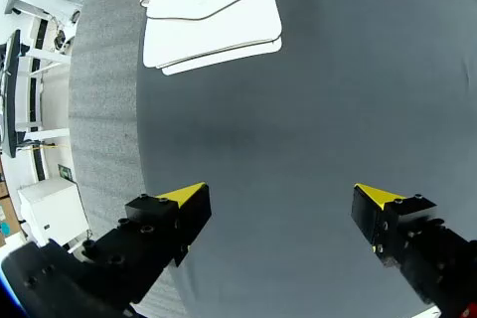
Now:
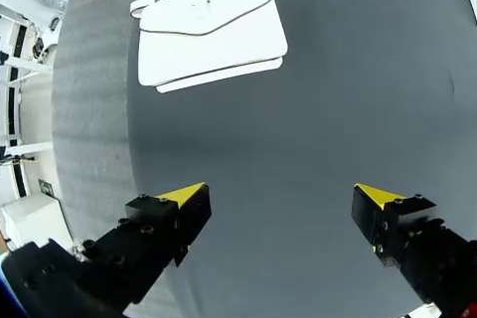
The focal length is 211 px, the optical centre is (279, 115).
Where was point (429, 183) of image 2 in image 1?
[438, 179]
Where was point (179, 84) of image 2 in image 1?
[182, 67]
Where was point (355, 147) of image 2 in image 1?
[356, 134]
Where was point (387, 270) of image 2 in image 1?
[387, 270]
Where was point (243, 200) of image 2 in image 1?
[241, 181]
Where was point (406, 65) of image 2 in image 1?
[415, 51]
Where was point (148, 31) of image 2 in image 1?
[154, 18]
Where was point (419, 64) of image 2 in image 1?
[429, 51]
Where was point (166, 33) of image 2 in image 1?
[170, 19]
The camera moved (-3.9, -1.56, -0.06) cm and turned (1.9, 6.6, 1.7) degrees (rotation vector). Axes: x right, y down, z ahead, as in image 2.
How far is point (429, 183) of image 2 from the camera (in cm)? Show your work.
Match in image 1: (438, 179)
Lens distortion: too large to triangulate
Estimated depth ≈ 35.5 cm
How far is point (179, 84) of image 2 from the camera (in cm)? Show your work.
Match in image 1: (182, 67)
Lens distortion: too large to triangulate
Estimated depth ≈ 28.6 cm
